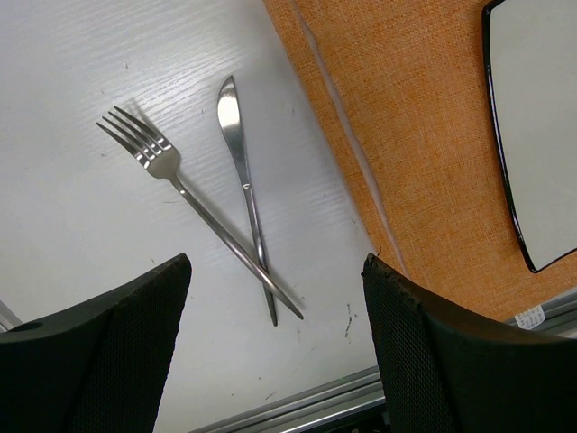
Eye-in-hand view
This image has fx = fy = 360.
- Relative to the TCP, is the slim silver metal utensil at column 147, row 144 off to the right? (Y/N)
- N.
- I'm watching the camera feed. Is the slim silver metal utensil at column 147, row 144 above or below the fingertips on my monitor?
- In the photo, the slim silver metal utensil at column 147, row 144 is above the fingertips.
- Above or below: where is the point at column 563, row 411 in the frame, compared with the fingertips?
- The point at column 563, row 411 appears below the fingertips in the frame.
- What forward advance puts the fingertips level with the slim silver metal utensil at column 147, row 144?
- Around 12 cm forward.
